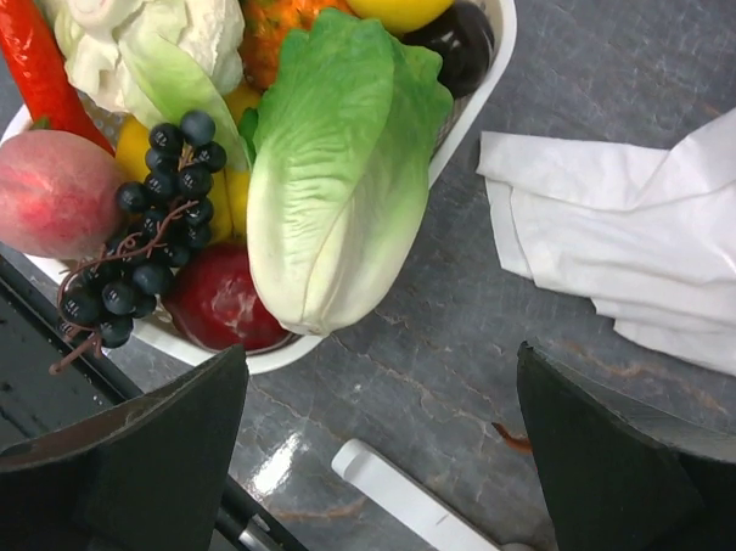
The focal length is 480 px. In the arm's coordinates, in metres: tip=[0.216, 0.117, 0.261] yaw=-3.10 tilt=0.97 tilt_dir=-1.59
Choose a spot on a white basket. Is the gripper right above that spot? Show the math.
White basket: pixel (155, 331)
Going straight down, the gripper lands at: (354, 348)
Offset right in the picture ~ -0.127 m
Offset up in the picture ~ 0.012 m
Picture right, in the arm's axes = (cos(yaw), sin(yaw)) = (cos(-3.10), sin(-3.10)) = (-0.999, -0.042)
Picture up, in the arm's axes = (-sin(yaw), cos(yaw)) = (0.042, -0.999)
Move = offset right * picture right + offset up * picture up = -0.127 * (-0.999, -0.042) + 0.012 * (0.042, -0.999) = (0.127, -0.007) m
Goal = tip + move = (0.216, 0.117) + (0.127, -0.007) = (0.343, 0.110) m
Distance to move = sqrt(0.127**2 + (-0.007)**2) = 0.127 m
Lined up (within 0.02 m)? 0.127 >= 0.02, so no
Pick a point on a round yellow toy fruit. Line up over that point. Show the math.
Round yellow toy fruit: pixel (402, 17)
Going straight down, the gripper lands at: (354, 348)
Offset right in the picture ~ 0.022 m
Offset up in the picture ~ 0.198 m
Picture right, in the arm's axes = (cos(yaw), sin(yaw)) = (cos(-3.10), sin(-3.10)) = (-0.999, -0.042)
Picture up, in the arm's axes = (-sin(yaw), cos(yaw)) = (0.042, -0.999)
Move = offset right * picture right + offset up * picture up = 0.022 * (-0.999, -0.042) + 0.198 * (0.042, -0.999) = (-0.014, -0.199) m
Goal = tip + move = (0.216, 0.117) + (-0.014, -0.199) = (0.202, -0.082) m
Distance to move = sqrt((-0.014)**2 + (-0.199)**2) = 0.199 m
Lined up before moving (within 0.02 m)? 0.199 >= 0.02, so no
